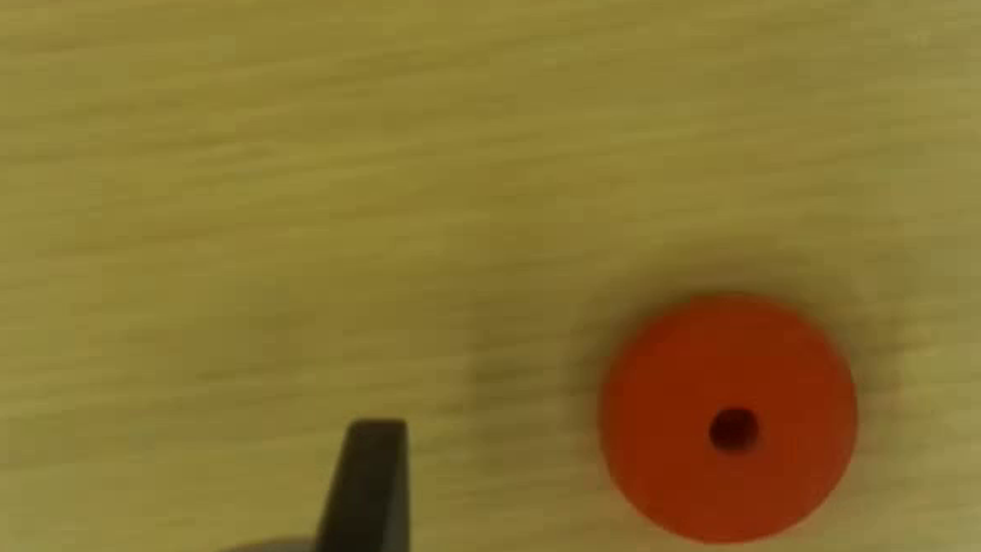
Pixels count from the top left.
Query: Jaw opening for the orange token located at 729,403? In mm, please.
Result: 36 millimetres.
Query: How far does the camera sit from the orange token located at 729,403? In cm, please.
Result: 17.2 centimetres.
